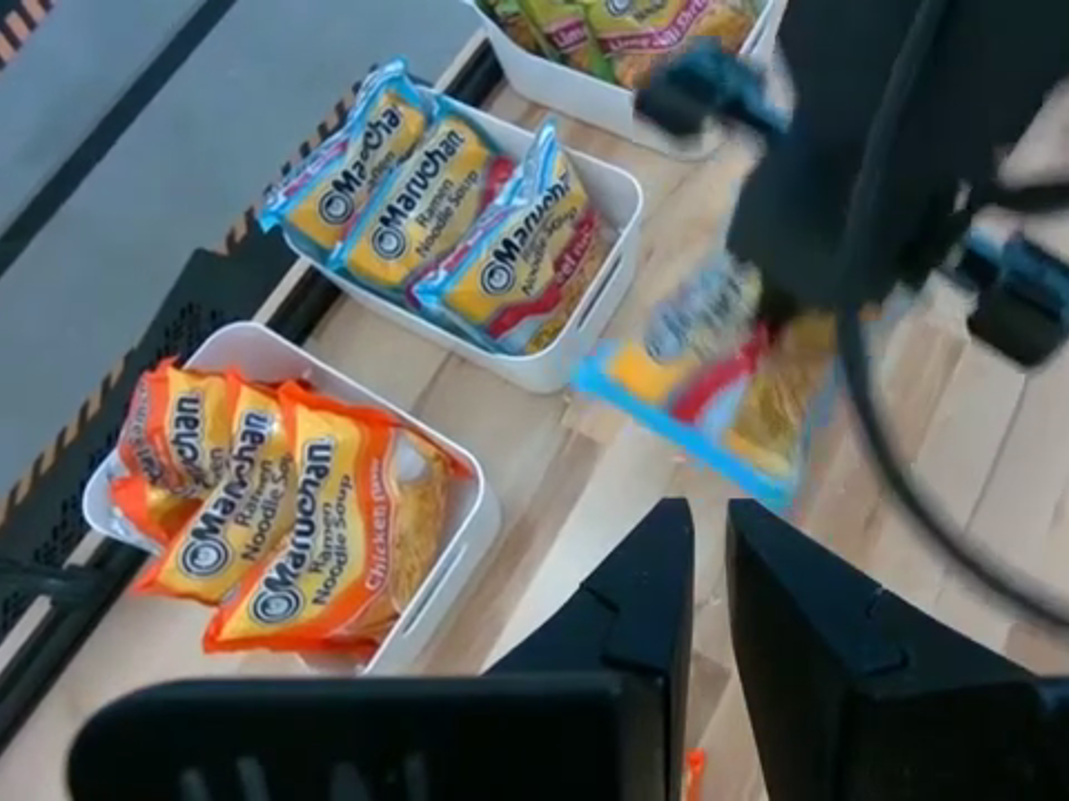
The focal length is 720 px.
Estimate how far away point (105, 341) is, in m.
1.472
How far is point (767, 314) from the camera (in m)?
0.330
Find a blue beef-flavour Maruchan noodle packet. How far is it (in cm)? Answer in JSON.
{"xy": [317, 199], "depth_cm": 42.5}
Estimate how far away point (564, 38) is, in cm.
49.7
